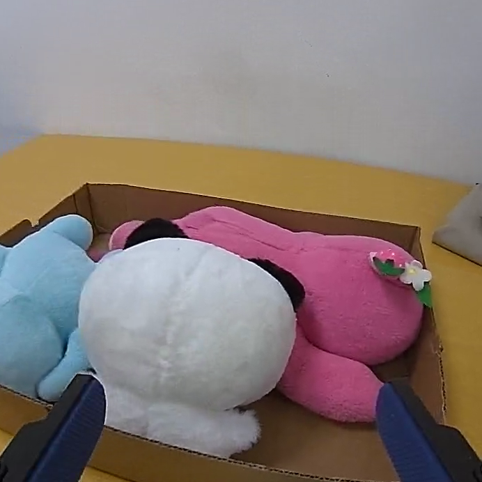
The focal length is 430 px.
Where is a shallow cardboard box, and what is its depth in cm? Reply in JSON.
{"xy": [258, 472], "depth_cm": 23.4}
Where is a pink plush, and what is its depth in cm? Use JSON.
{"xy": [342, 291], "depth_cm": 35.9}
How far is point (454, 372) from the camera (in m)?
0.403
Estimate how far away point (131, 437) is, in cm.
24.6
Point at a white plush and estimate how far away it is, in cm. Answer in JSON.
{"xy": [182, 326], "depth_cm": 26.4}
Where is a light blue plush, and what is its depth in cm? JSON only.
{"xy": [14, 305], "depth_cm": 31.5}
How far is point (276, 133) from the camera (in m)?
0.925
